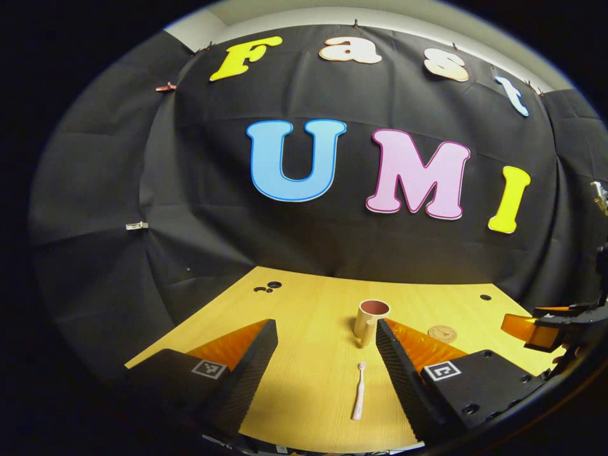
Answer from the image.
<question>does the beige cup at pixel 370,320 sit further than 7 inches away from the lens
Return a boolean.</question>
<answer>true</answer>
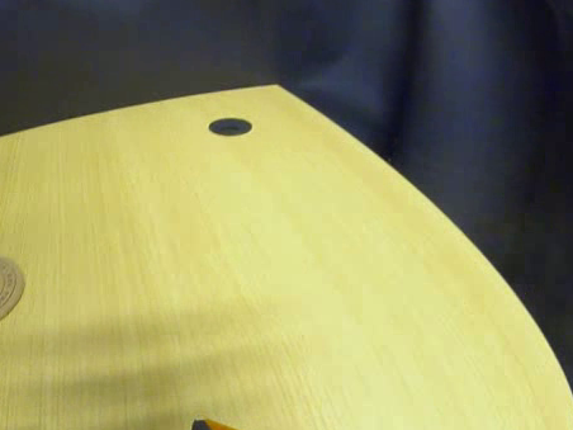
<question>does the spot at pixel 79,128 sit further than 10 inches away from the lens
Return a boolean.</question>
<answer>true</answer>
